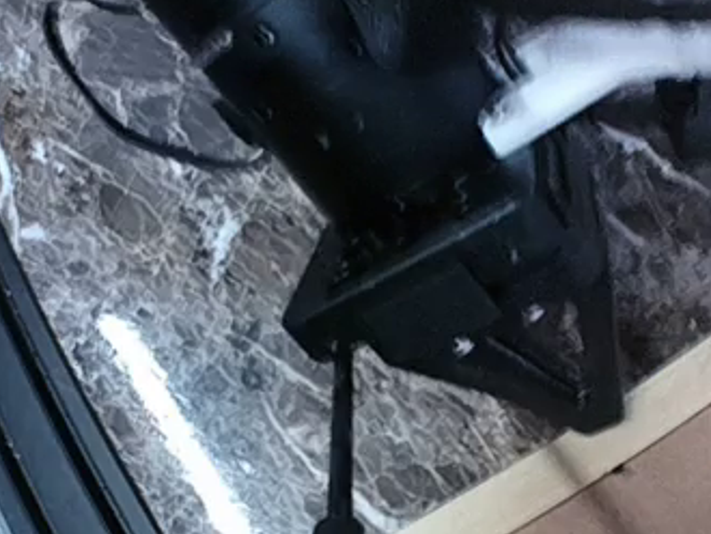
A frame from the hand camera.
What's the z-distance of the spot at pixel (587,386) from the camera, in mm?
Around 205 mm.
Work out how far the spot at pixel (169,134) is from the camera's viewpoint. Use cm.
31.0 cm or so.
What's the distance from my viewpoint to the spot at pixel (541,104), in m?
It's roughly 0.146 m from the lens.
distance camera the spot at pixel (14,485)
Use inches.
10.6 in or so.
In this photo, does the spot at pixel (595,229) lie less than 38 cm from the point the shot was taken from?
Yep
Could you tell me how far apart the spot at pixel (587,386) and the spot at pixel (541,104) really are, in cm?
Around 9.4 cm, point to point.
